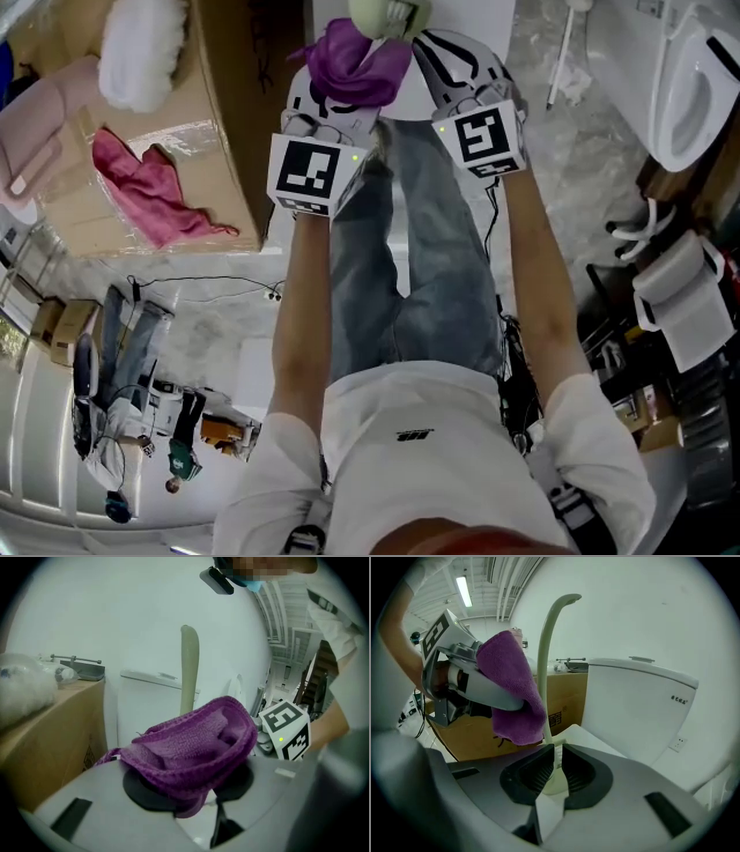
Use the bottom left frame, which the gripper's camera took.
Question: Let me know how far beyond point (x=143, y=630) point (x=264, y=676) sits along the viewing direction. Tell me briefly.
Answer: Roughly 57.2 inches.

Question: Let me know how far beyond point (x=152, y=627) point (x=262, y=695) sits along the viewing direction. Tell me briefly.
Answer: Roughly 52.3 inches.

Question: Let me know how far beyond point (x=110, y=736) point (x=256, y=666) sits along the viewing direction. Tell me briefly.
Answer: Roughly 34.5 inches.

